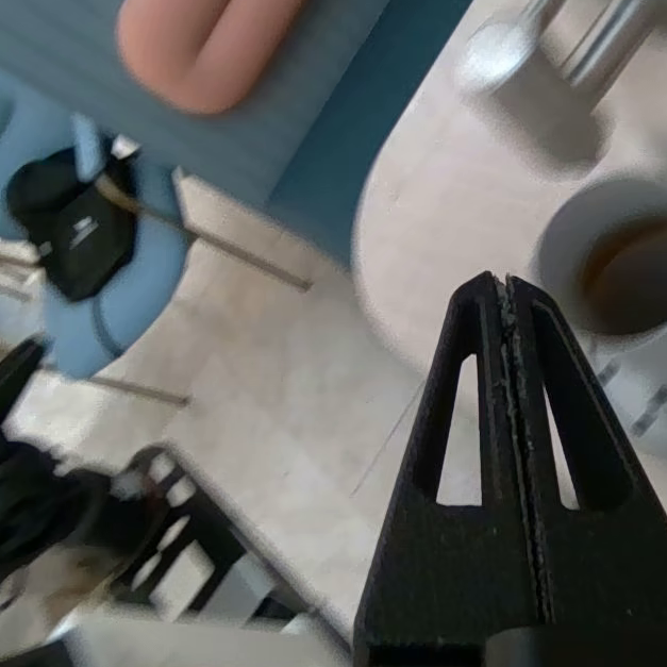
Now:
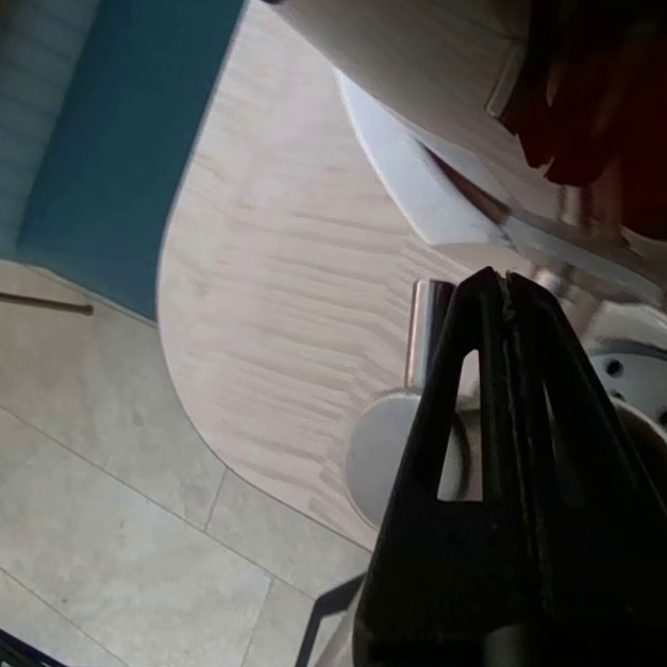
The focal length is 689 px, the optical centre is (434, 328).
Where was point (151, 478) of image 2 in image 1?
[320, 439]
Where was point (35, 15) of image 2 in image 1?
[328, 23]
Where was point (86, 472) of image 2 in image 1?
[270, 423]
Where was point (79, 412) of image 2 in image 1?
[277, 371]
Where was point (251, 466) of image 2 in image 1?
[399, 336]
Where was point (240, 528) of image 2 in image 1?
[383, 501]
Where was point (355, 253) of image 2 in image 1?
[522, 173]
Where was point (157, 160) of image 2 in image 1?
hidden
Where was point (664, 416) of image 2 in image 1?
out of view
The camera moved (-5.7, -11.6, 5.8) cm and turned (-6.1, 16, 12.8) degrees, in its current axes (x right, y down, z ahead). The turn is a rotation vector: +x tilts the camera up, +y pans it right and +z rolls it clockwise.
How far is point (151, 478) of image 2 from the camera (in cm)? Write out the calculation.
Match in image 1: (320, 439)
Lens distortion: small
With the camera's turn undone = (320, 439) rotated by (6.1, -16, -12.8) degrees = (134, 418)
Shift in y = 418 - 478 = -60 px
Pixels from centre = 418 - 328 = 90 px
Depth = (focal length * move down - pixels from centre * move ahead) / shift = (689 * (-11.6) - 90 * 5.8) / (-60) = (-7992.4 - 522) / (-60) = -8514.4 / (-60) = 141.9 cm
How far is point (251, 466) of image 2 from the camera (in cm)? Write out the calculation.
Match in image 1: (399, 336)
Lens distortion: small
With the camera's turn undone = (399, 336) rotated by (6.1, -16, -12.8) degrees = (193, 291)
Shift in y = 291 - 466 = -175 px
Pixels from centre = 291 - 328 = -37 px
Depth = (focal length * move down - pixels from centre * move ahead) / shift = (689 * (-11.6) - (-37) * 5.8) / (-175) = (-7992.4 - (-214.6)) / (-175) = -7777.8 / (-175) = 44.4 cm
